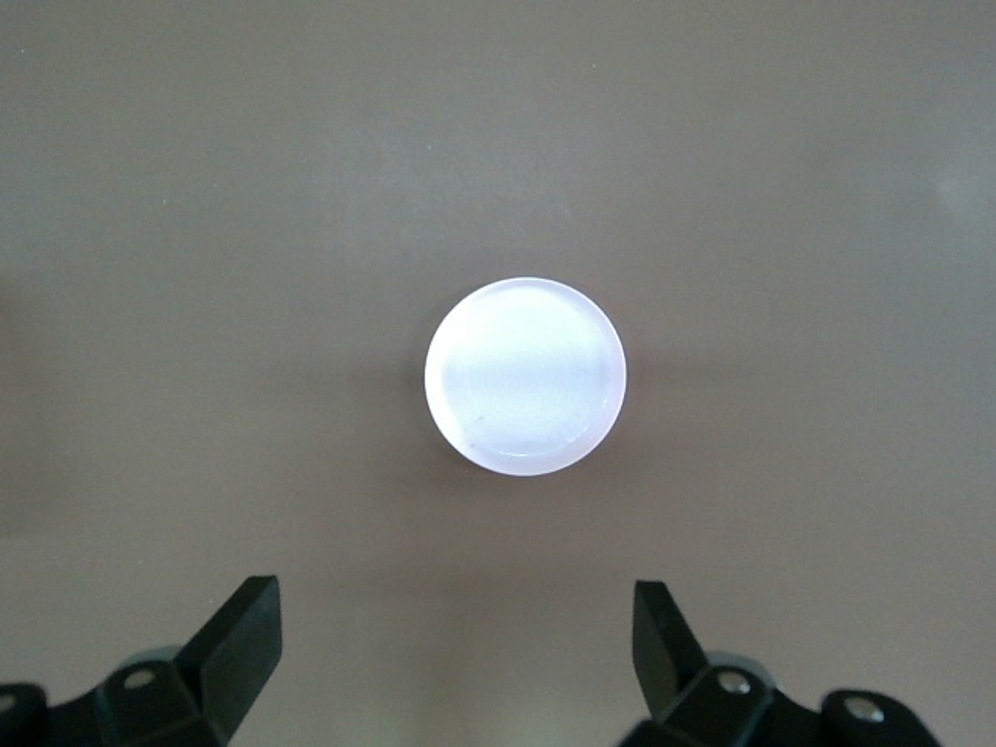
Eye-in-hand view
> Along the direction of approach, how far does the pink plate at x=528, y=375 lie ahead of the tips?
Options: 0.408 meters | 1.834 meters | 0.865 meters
0.408 meters
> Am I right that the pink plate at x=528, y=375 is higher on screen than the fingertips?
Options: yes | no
yes
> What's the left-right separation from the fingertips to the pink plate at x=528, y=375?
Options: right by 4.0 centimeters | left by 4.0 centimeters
right by 4.0 centimeters
